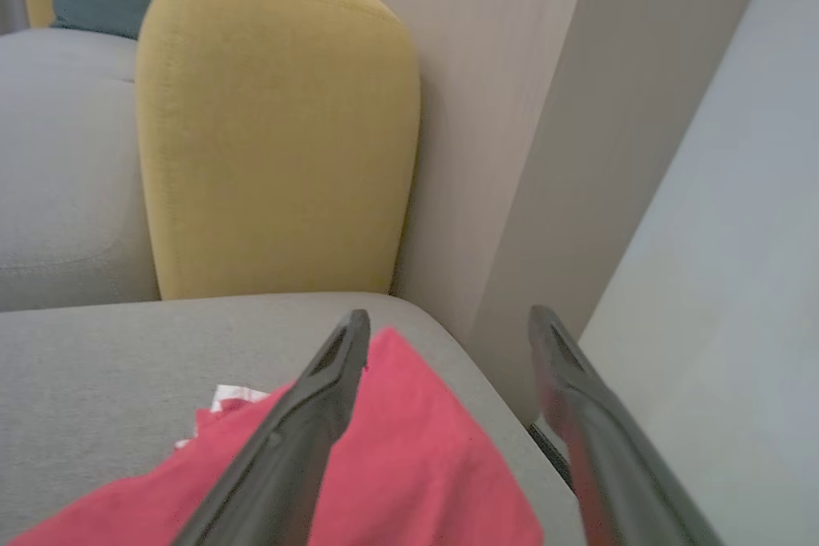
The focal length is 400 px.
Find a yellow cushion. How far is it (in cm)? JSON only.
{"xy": [277, 63], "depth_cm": 37.8}
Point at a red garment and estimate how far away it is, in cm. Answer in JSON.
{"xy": [419, 487], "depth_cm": 25.0}
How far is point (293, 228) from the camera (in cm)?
47.5
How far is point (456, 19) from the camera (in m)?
0.447
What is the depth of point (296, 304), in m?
0.423
